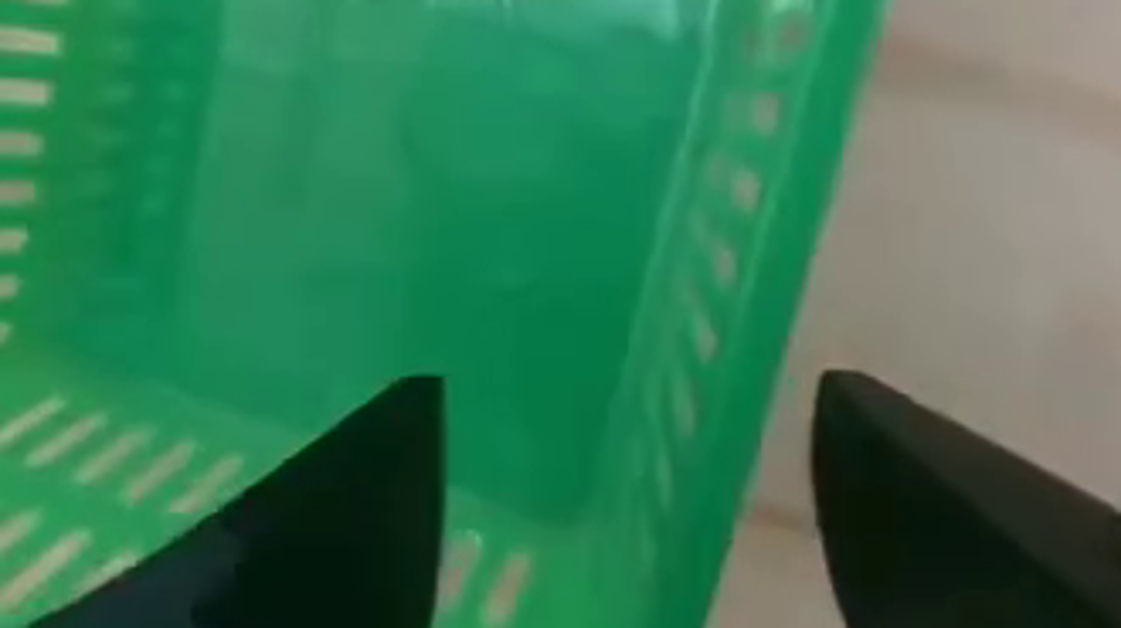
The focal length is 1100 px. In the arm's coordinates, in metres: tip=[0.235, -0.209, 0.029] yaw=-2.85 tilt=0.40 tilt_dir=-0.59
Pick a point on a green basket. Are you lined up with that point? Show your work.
Green basket: pixel (263, 22)
Spot straight below the gripper: (670, 360)
Gap right in the picture ~ -0.060 m
Gap up in the picture ~ 0.046 m
Picture right, in the arm's axes = (cos(yaw), sin(yaw)) = (cos(-2.85), sin(-2.85)) = (-0.958, -0.287)
Picture up, in the arm's axes = (-sin(yaw), cos(yaw)) = (0.287, -0.958)
Move = gap right * picture right + gap up * picture up = -0.060 * (-0.958, -0.287) + 0.046 * (0.287, -0.958) = (0.071, -0.027) m
Target = tip + move = (0.235, -0.209) + (0.071, -0.027) = (0.306, -0.236) m
Distance to move = sqrt(0.071**2 + (-0.027)**2) = 0.076 m
Lined up (within 0.02 m)? 0.076 >= 0.02, so no
